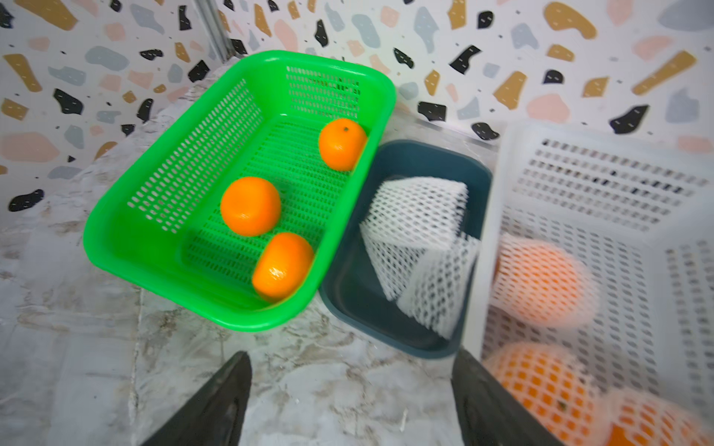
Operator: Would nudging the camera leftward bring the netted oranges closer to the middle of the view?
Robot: no
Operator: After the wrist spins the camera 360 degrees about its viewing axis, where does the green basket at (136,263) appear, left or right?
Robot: left
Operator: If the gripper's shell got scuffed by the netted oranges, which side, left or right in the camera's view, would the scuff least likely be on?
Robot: left
